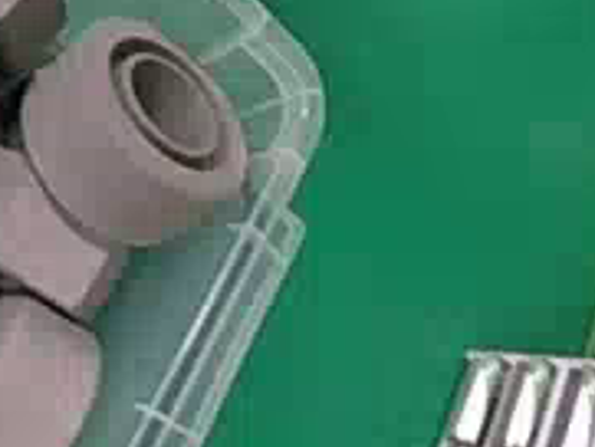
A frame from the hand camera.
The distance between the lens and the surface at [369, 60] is 576 millimetres.
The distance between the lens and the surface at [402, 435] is 561 millimetres.
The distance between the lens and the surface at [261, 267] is 330 millimetres.
